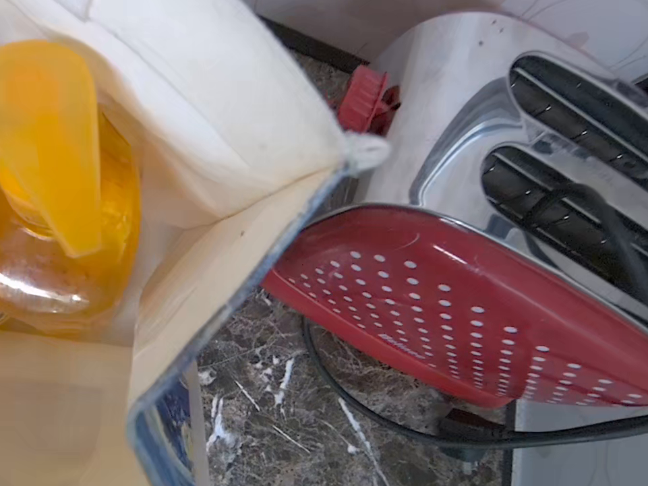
the red white-dotted toaster located at x=473, y=298 or the orange pump located at x=52, y=201 farther away = the red white-dotted toaster
estimated 3D distance, the orange pump located at x=52, y=201 to the red white-dotted toaster located at x=473, y=298 = 24cm
the surface at x=452, y=194 to the surface at x=400, y=44 straight line = 12cm
distance from camera to the surface at x=400, y=44 = 33cm
distance the surface at x=245, y=169 to the surface at x=530, y=261 = 20cm
